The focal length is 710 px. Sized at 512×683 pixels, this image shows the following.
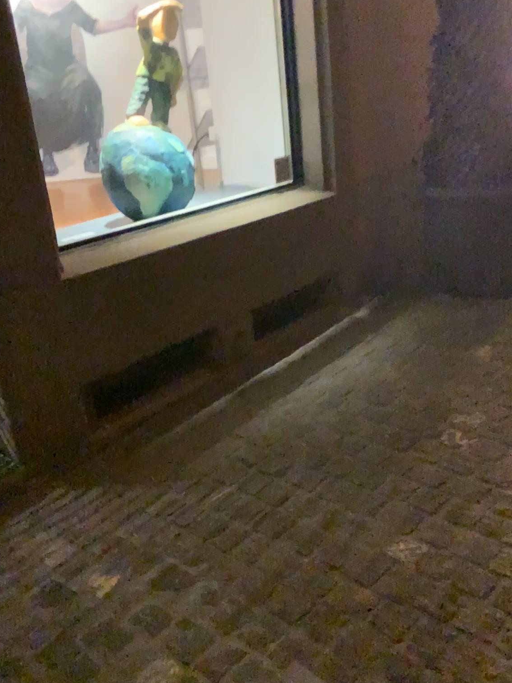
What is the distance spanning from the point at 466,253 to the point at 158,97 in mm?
1587

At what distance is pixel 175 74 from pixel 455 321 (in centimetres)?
166

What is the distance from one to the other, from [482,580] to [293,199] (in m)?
1.96

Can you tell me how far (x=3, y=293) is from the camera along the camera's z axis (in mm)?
2163

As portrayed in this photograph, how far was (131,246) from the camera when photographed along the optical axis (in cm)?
256

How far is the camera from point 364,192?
11.9 ft

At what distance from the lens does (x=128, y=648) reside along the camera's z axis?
5.54 feet

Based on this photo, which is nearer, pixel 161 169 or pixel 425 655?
pixel 425 655

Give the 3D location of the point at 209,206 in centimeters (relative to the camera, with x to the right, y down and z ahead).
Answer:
(-21, -60, 311)

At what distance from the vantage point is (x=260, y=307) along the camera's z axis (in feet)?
10.8

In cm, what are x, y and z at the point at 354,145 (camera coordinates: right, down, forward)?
(50, -99, 355)

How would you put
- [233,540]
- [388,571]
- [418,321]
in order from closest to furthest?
[388,571], [233,540], [418,321]

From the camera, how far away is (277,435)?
2.48 metres

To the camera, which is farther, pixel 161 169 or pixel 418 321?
pixel 418 321

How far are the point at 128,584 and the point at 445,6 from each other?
2.75 meters

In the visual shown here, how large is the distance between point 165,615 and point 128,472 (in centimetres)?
68

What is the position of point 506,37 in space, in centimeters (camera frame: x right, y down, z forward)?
(110, -133, 306)

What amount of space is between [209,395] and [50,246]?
0.86 m

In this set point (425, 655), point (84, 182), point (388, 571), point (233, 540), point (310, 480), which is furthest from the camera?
point (84, 182)

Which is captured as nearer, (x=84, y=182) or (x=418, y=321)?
(x=418, y=321)

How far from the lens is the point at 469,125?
3196 millimetres

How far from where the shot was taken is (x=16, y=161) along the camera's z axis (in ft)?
6.92

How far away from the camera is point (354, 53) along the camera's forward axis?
137 inches
